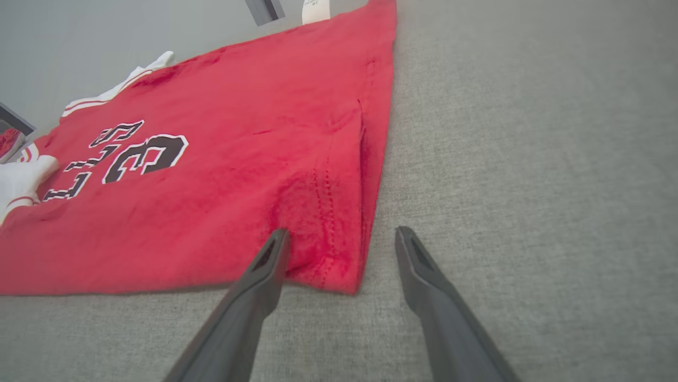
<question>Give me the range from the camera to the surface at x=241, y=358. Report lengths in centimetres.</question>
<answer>6.4</answer>
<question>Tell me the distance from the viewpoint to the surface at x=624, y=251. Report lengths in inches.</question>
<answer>3.1</answer>
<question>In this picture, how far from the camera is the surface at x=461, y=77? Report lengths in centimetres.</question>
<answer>13.3</answer>
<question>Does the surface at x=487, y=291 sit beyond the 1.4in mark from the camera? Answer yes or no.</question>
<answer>yes</answer>
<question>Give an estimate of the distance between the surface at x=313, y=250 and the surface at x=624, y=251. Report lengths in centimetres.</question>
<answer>10.2</answer>
